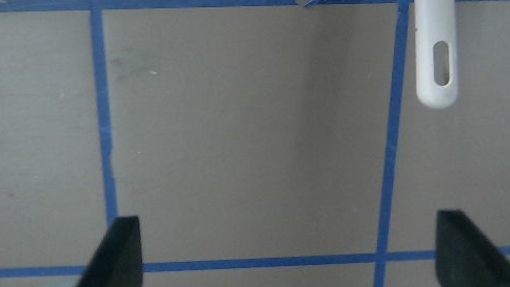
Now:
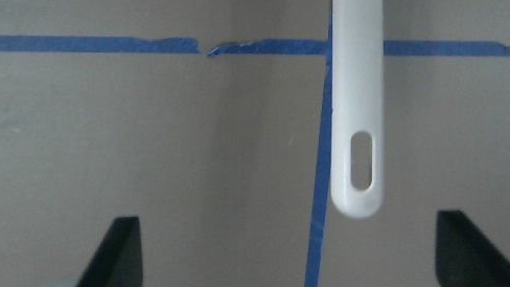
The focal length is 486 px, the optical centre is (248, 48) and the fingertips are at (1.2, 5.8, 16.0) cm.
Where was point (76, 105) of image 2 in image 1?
[200, 51]
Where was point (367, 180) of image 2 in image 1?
[446, 78]
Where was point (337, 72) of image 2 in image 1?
[420, 0]
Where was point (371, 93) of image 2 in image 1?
[447, 13]
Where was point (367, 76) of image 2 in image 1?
[443, 1]
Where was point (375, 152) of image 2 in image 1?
[452, 58]
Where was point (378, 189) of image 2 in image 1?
[455, 84]
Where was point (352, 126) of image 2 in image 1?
[433, 38]
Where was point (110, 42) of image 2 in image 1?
out of view
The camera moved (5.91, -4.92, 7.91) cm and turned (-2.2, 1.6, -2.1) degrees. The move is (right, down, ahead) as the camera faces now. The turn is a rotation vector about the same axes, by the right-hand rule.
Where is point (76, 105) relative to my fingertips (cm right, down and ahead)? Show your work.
Same point in image 1: (200, 51)
Lens distortion: small
With the camera's turn undone = (200, 51) rotated by (2.2, -1.6, 2.1) degrees = (186, 30)
Shift in x = 186 − 76 = 110 px
Pixels from centre = 186 − 248 = -62 px
Depth = (focal length × move right − pixels from centre × move ahead) ÷ shift = (486 × 5.91 − (-62) × 7.91) ÷ 110 = (2872.26 − (-490.42)) ÷ 110 = 3362.68 ÷ 110 = 30.6 cm
Right of the camera = (x − centre x) × depth ÷ focal length = (76 − 248) × 30.6 ÷ 486 = -10.8 cm
Down from the camera = (y − centre y) × depth ÷ focal length = (105 − 48) × 30.6 ÷ 486 = 3.6 cm
From the fingertips = (right, down, depth) − fingertips = (-10.8, 3.6, 30.6) − (1.2, 5.8, 16.0) = (-12.0, -2.2, 14.6) cm
Would the fingertips close on that exact spot? no
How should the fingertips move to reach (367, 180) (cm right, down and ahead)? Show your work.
Same point in image 1: (446, 78)
Lens distortion: small
With the camera's turn undone = (446, 78) rotated by (2.2, -1.6, 2.1) degrees = (429, 66)
Shift in y = 66 − 180 = -114 px
Pixels from centre = 66 − 48 = 18 px
Depth = (focal length × move down − pixels from centre × move ahead) ÷ shift = (486 × (-4.92) − 18 × 7.91) ÷ (-114) = (-2391.12 − 142.38) ÷ (-114) = -2533.5 ÷ (-114) = 22.2 cm
Right of the camera = (x − centre x) × depth ÷ focal length = (367 − 248) × 22.2 ÷ 486 = 5.4 cm
Down from the camera = (y − centre y) × depth ÷ focal length = (180 − 48) × 22.2 ÷ 486 = 6.0 cm
From the fingertips = (right, down, depth) − fingertips = (5.4, 6.0, 22.2) − (1.2, 5.8, 16.0) = (4.2, 0.2, 6.2) cm
Would the fingertips close on that exact spot? no
